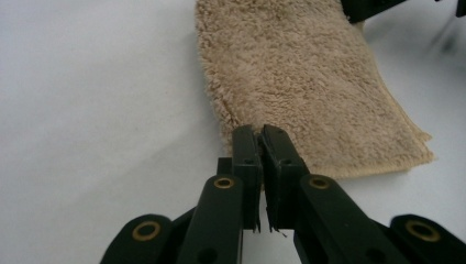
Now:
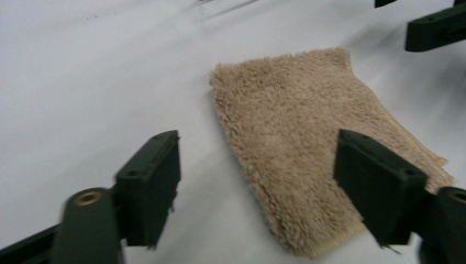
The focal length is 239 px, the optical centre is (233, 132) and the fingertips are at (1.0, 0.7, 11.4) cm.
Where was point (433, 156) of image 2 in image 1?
[417, 131]
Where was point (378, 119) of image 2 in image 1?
[368, 83]
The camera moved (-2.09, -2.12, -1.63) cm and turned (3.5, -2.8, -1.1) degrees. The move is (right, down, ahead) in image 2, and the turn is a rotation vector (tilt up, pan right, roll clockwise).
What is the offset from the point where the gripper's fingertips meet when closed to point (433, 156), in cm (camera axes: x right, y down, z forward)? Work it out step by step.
Match in image 1: (417, 131)
Lens distortion: small
Corrected for the turn = (417, 131) rotated by (-3.5, 2.8, 1.1) degrees = (437, 150)
Parallax in y = 150 - 156 = -6 px, too small to triangulate
Estimated depth ≈ 17.6 cm
Right of the camera ≈ 14.9 cm
Down from the camera ≈ 1.8 cm
Offset = (right, down, depth) - fingertips = (14.9, 1.8, 17.6) - (1.0, 0.7, 11.4) = (13.9, 1.1, 6.2) cm
If I closed now, would that point be between the fingertips? no
